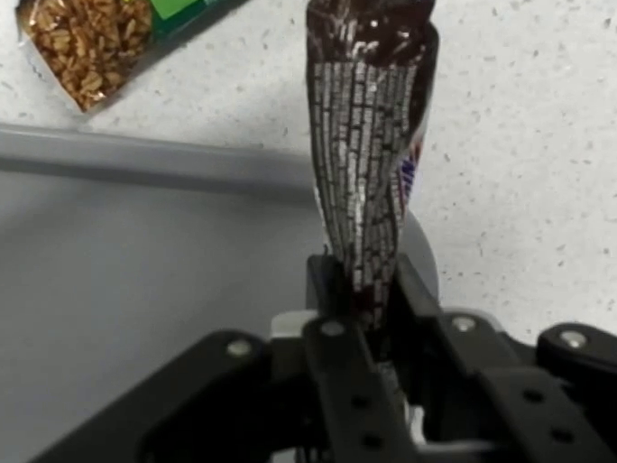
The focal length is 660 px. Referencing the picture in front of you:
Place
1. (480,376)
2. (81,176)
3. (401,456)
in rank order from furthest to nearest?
(81,176), (480,376), (401,456)

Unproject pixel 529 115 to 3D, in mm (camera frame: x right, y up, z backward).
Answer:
(80, 42, -250)

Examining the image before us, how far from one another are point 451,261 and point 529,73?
75 mm

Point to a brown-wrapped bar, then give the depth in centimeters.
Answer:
[367,118], 13.9 centimeters

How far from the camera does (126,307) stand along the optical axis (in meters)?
0.258

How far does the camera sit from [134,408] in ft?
0.330

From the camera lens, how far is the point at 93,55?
0.213 m

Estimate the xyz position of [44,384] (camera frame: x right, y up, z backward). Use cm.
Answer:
(-11.0, -6.4, -26.6)

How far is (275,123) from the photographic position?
24.2 cm

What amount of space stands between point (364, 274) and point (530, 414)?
0.189ft

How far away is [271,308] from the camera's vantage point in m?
0.264

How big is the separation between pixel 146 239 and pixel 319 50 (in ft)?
0.438

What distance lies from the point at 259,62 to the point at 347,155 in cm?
10.6

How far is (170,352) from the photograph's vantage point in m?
0.266

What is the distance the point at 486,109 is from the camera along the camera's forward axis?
248 millimetres

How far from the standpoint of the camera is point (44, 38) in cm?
20.5

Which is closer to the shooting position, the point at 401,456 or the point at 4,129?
the point at 401,456

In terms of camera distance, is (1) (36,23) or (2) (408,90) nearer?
(2) (408,90)
